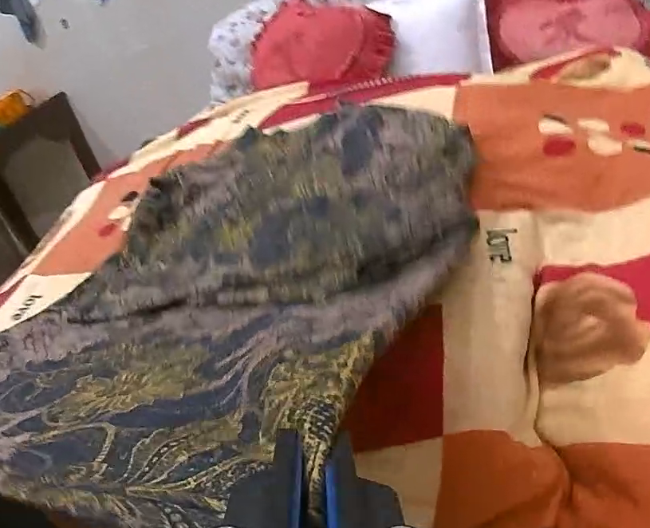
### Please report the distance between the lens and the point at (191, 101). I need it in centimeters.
181.1 centimeters.

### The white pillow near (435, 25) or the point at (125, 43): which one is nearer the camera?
The white pillow near (435, 25).

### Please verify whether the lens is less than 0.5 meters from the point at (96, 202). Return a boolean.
False

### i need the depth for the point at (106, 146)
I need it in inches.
80.9 inches.

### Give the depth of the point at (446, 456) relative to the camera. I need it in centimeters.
25.2 centimeters.

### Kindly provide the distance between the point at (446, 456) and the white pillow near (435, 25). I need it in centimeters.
98.3 centimeters.

